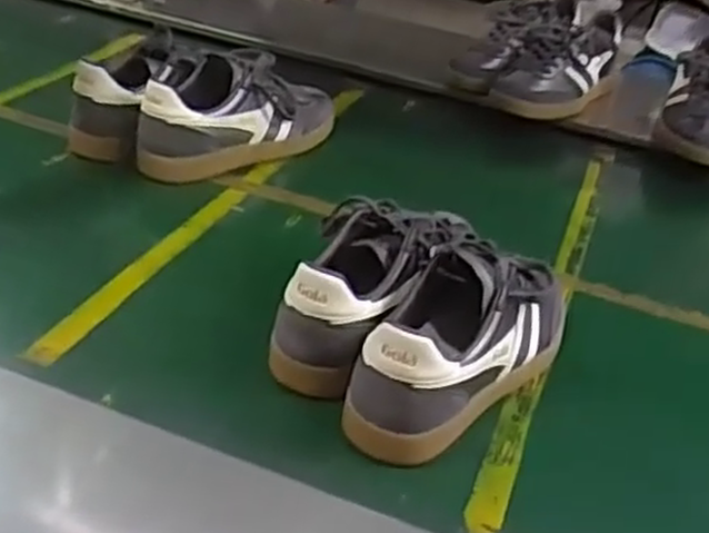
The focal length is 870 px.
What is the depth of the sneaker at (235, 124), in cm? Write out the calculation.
Opposite edges: (135, 147), (330, 96)
Real span across the line of sight ≈ 23.2 cm
Span in pixels = sqrt((330 - 135)^2 + (147 - 96)^2) = 202 px
Distance from the camera = focal length * real span / span in pixels = 870 * 23.2 / 202 = 99.9 cm
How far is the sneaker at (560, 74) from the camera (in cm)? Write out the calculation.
Opposite edges: (489, 101), (621, 21)
Real span across the line of sight ≈ 21.7 cm
Span in pixels = sqrt((621 - 489)^2 + (101 - 21)^2) = 154 px
Distance from the camera = focal length * real span / span in pixels = 870 * 21.7 / 154 = 122.6 cm
